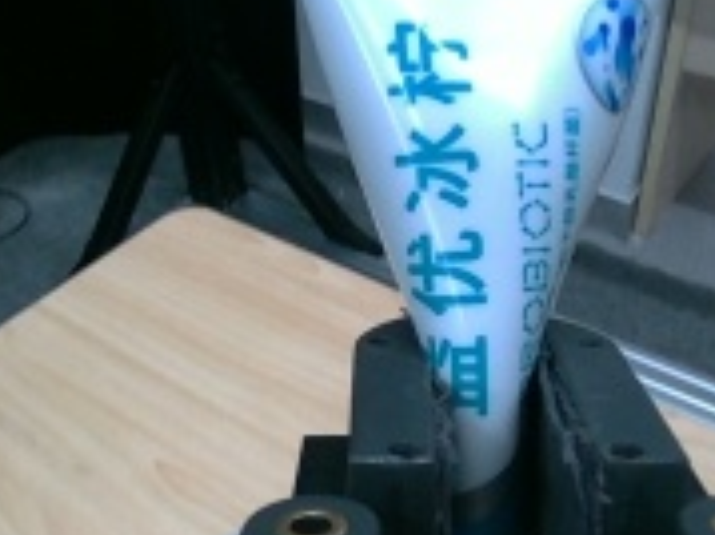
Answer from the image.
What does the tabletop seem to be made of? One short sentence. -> It seems to be made of light wood or a wood-look laminate.
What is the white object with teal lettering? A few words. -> A squeeze tube
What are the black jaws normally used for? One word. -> Gripping
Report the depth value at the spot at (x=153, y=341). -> About 52.5cm.
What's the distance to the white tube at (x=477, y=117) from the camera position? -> About 8.3cm.
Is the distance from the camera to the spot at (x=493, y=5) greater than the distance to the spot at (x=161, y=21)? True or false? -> False.
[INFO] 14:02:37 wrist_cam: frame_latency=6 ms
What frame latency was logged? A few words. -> 6 ms
